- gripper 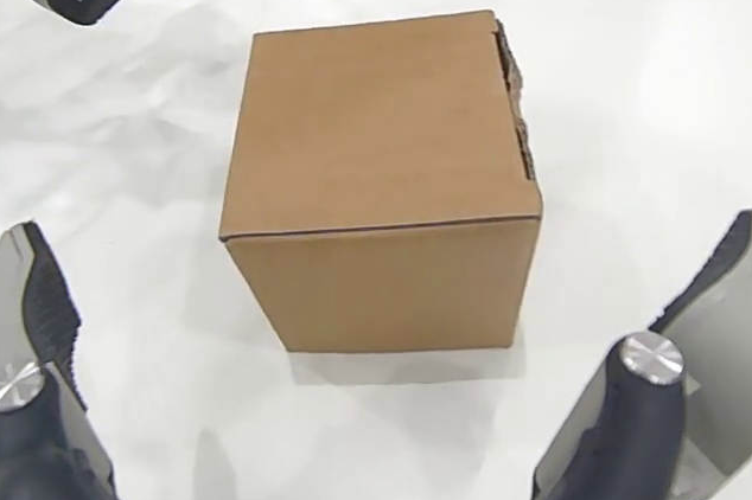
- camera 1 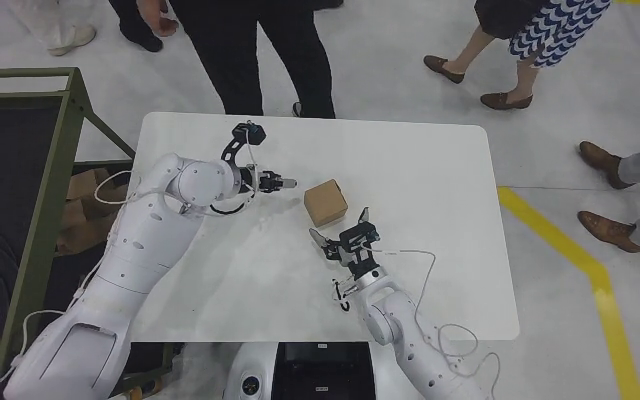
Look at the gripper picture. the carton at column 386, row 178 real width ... 8.2 centimeters
